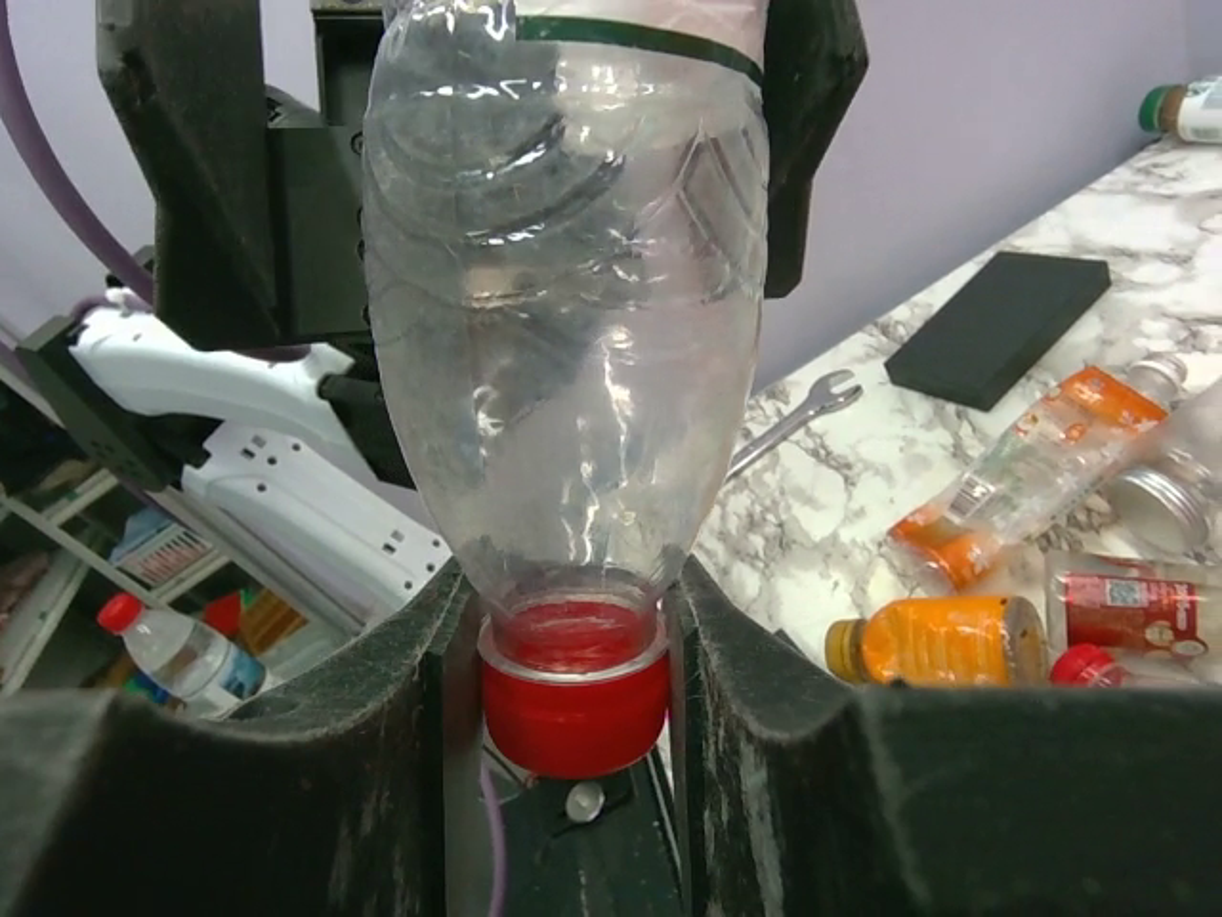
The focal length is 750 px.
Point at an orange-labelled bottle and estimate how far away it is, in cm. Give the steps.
Pixel: (951, 640)
Edges: (825, 640), (1045, 640)
Size in the image = 1045 - 825 = 220 px
Physical size ~ 12.2 cm
Distance = focal length * physical size / size in the image = 750 * 12.2 / 220 = 41.6 cm
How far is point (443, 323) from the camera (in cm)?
9.8
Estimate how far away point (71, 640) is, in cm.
227.6
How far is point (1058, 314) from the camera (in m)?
0.588
